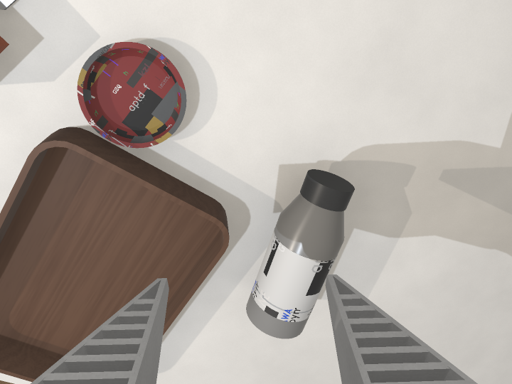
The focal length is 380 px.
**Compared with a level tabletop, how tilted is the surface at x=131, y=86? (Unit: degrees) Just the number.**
0

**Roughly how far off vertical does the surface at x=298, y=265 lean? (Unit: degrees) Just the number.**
68

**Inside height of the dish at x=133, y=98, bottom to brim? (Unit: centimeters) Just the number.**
0.9

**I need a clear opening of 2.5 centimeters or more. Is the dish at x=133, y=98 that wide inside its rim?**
yes

